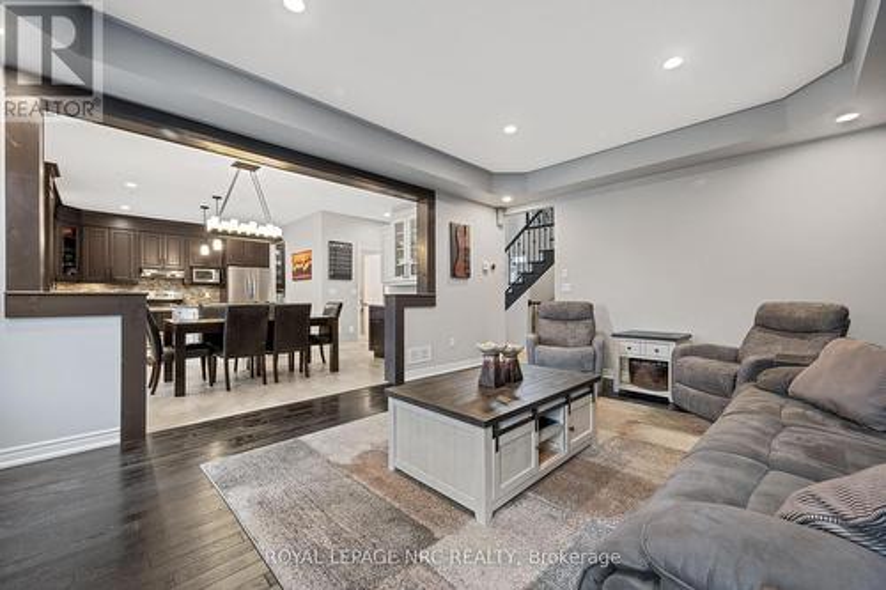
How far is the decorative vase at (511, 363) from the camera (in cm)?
246.1
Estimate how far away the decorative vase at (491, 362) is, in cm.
239.3
